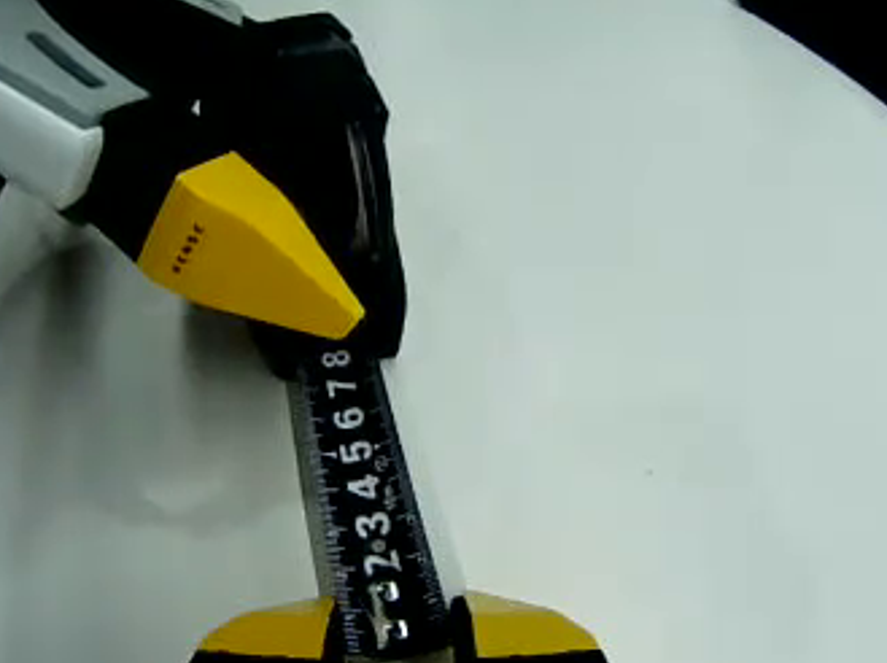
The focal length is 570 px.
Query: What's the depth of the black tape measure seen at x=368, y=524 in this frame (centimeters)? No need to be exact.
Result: About 12cm.
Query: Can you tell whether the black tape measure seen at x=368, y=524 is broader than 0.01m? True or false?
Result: True.
